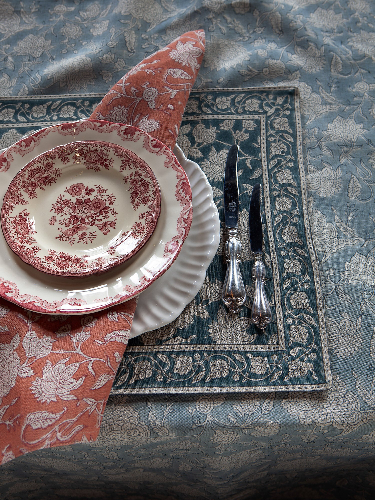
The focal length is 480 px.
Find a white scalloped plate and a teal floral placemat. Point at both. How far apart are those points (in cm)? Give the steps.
White scalloped plate: at (187, 260), depth ≈ 52.5 cm
Teal floral placemat: at (287, 262), depth ≈ 57.6 cm
Gap across the image ≈ 12.1 cm
Depth gap = 57.6 − 52.5 = 5.1 cm
Straight-line distance = √(gap across the image² + depth gap²) = √(12.1² + 5.1²) = 13.1 cm
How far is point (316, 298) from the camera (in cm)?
56.1
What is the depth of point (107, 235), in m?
0.513
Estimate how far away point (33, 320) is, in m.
0.485
